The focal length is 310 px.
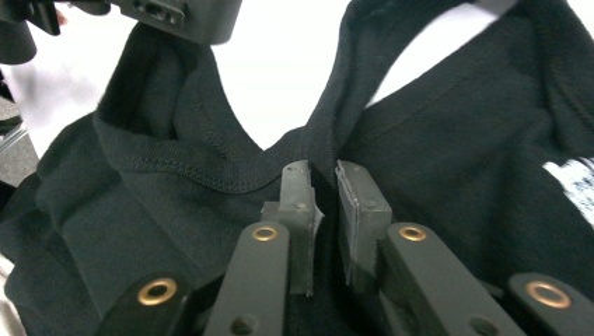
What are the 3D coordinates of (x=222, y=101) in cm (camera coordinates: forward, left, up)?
(16.1, 3.9, 3.5)

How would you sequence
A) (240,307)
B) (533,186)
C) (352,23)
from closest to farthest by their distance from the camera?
(240,307)
(533,186)
(352,23)

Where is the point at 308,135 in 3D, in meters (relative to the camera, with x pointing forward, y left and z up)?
(0.121, -0.005, 0.013)

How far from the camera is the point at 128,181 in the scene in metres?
0.144

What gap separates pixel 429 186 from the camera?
9.9 centimetres

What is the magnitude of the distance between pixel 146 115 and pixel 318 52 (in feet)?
0.327

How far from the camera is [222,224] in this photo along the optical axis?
0.121 m

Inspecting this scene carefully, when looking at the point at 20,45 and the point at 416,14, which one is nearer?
the point at 416,14

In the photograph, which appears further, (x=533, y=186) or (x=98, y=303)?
(x=98, y=303)

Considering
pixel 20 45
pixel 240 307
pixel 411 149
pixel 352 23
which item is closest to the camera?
pixel 240 307

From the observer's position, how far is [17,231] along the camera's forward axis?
17.4cm

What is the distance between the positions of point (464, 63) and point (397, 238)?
0.277 ft

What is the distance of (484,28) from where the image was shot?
13.6cm

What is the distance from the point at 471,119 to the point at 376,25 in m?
0.061

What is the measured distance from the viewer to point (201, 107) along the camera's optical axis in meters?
0.161

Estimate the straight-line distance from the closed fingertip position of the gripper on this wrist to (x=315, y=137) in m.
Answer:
0.019

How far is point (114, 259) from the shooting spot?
13.4 cm

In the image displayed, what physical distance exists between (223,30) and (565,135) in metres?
0.117

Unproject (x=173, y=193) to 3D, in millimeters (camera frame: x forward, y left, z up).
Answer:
(131, 53, -11)

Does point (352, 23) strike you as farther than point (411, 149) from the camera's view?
Yes

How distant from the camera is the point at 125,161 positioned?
14.5cm

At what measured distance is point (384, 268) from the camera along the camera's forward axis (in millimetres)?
69

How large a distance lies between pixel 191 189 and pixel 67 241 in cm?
7.6

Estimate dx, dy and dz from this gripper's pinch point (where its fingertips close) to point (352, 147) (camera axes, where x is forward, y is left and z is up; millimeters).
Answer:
(6, -13, 14)

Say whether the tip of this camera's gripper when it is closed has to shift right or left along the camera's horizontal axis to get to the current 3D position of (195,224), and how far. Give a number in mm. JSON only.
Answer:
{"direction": "left", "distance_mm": 49}

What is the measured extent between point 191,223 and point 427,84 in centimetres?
10.9

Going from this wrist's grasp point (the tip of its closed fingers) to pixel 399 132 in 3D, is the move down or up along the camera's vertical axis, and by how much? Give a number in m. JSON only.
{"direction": "up", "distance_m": 0.020}
